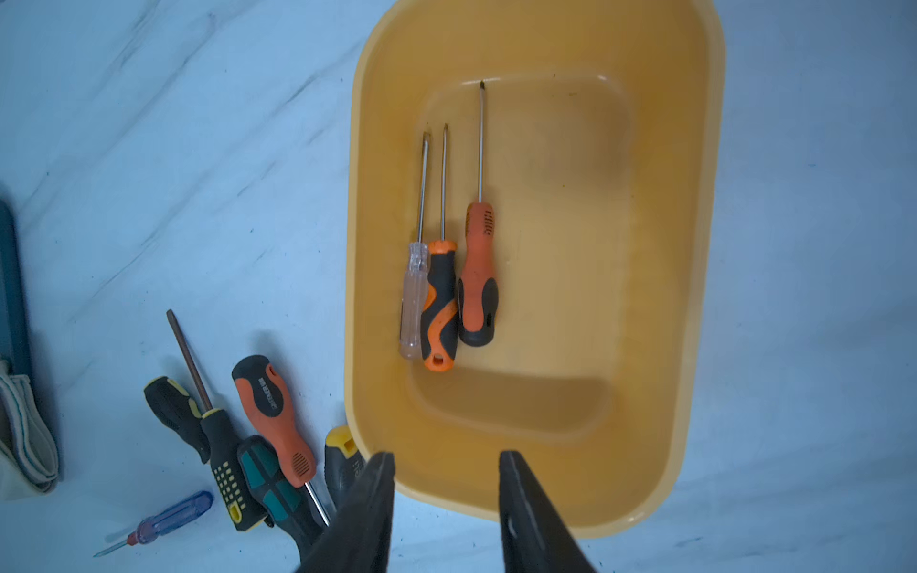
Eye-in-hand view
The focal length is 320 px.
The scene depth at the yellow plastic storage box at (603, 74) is 19 cm.
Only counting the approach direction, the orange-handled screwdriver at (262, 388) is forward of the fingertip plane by 12 cm.
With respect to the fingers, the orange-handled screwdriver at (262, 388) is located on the left.
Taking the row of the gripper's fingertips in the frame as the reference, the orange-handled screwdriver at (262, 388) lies above it.
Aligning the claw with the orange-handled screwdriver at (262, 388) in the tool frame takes 14 cm left and 8 cm down.
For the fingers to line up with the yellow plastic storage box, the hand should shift 9 cm right.
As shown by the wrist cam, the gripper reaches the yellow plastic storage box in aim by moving up.
